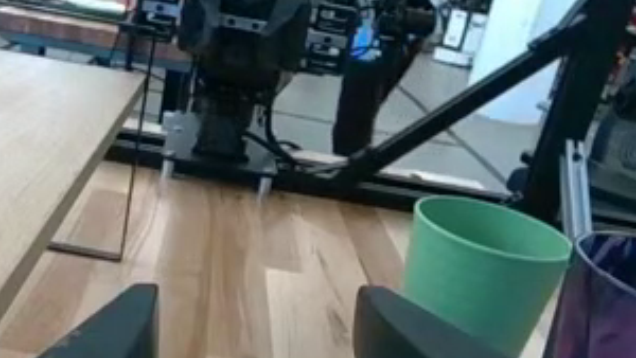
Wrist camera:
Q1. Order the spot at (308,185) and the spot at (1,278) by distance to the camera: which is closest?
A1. the spot at (1,278)

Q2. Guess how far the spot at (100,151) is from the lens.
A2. 32.0cm

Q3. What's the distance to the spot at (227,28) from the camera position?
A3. 65.6cm

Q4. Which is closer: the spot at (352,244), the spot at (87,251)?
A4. the spot at (87,251)

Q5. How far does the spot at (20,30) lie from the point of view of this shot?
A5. 168.1cm

